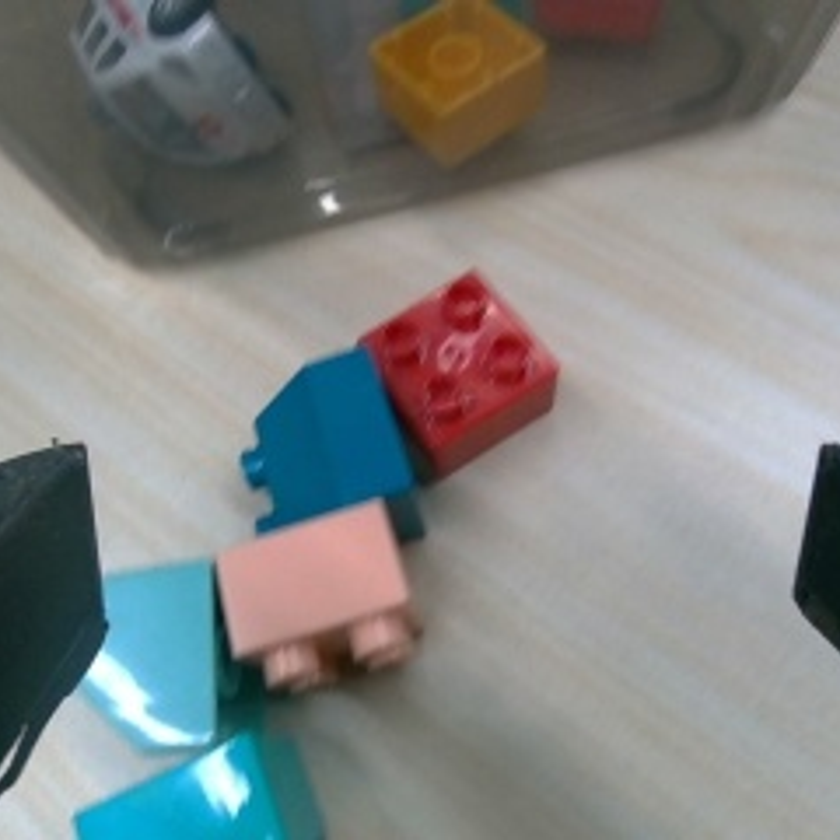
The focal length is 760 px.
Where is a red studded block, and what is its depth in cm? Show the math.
Position in the image: (456, 369)
Opposite edges: (416, 302), (503, 438)
Size in pixels = √((503 - 416)² + (438 - 302)²) = 161 px
Physical size ≈ 3.5 cm
Depth = focal length · physical size / size in pixels = 760 · 3.5 / 161 = 16.5 cm
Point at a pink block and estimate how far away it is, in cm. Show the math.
Position in the image: (316, 593)
Opposite edges: (229, 631), (402, 576)
Size in pixels = √((402 - 229)² + (631 - 576)²) = 182 px
Physical size ≈ 3.1 cm
Depth = focal length · physical size / size in pixels = 760 · 3.1 / 182 = 12.9 cm
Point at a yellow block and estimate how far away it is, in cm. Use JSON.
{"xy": [456, 68], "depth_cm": 15.6}
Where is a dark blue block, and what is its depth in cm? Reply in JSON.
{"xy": [327, 435], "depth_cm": 14.3}
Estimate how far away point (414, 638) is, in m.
0.153
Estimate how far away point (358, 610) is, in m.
0.129
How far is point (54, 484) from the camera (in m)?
0.078
